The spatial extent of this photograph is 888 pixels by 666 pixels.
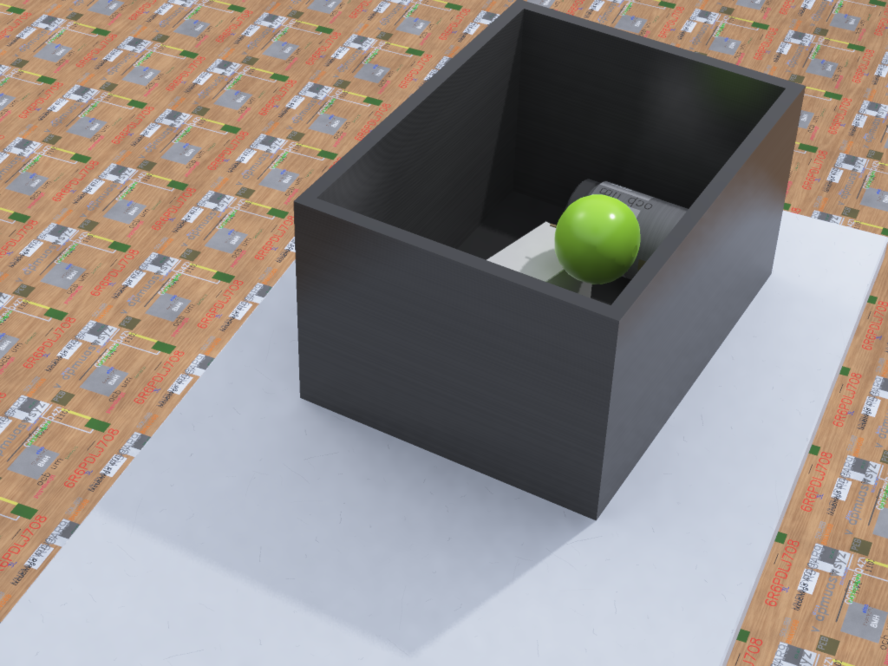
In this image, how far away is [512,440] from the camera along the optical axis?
1.52 m

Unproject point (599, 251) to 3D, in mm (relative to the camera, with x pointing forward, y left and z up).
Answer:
(1605, -139, 72)

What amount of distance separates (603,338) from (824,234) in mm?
530

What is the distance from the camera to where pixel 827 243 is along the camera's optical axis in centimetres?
183.9

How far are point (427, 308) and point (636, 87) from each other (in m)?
0.39

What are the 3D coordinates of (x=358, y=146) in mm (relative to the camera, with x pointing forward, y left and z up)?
(1560, 74, 162)

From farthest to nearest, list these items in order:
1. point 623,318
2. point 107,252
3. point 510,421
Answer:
1. point 107,252
2. point 510,421
3. point 623,318

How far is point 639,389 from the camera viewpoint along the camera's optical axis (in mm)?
1506

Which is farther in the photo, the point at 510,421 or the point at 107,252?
the point at 107,252

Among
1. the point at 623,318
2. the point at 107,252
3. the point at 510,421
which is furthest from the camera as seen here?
the point at 107,252

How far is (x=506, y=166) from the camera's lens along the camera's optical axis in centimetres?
185.0

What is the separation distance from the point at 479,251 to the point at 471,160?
3.84 inches

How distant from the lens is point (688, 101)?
5.623 feet

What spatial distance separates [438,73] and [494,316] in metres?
0.31

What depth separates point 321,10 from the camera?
11.856 ft

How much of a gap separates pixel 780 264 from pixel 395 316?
1.593 ft

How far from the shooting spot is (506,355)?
1.47m

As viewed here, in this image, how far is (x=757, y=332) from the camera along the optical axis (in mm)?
1725

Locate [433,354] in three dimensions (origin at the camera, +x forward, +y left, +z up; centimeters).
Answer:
(151.3, 0.9, -1.8)

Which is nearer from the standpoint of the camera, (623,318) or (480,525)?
(623,318)

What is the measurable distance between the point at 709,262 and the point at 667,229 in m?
0.15

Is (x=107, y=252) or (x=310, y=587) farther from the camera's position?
(x=107, y=252)

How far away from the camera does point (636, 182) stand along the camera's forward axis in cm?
180.1
